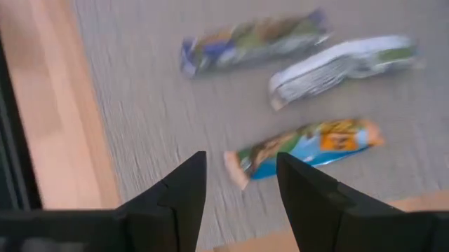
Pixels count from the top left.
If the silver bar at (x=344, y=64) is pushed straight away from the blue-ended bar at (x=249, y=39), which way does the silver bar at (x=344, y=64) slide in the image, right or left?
right

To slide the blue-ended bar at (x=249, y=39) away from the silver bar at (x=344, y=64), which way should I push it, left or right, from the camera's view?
left

